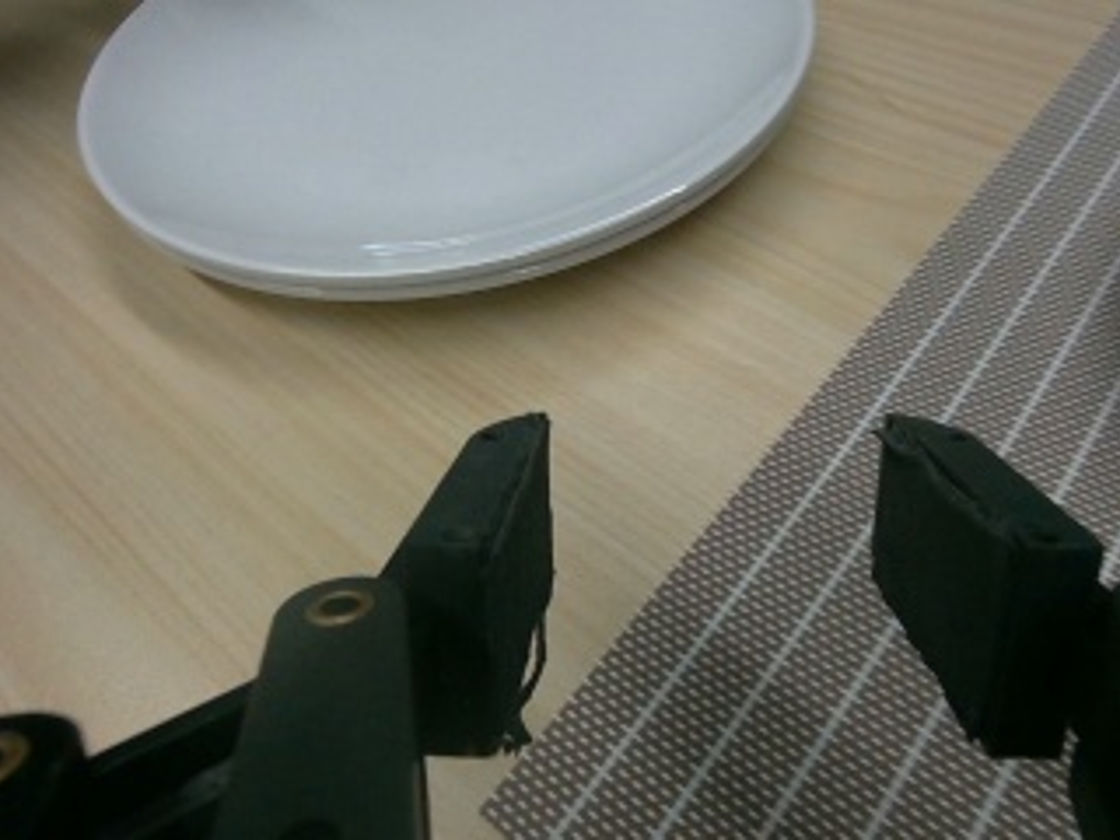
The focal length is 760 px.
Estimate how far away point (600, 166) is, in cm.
20.7
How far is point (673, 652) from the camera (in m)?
0.134
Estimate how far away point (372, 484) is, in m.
0.158
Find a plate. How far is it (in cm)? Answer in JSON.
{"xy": [369, 148], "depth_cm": 21.6}
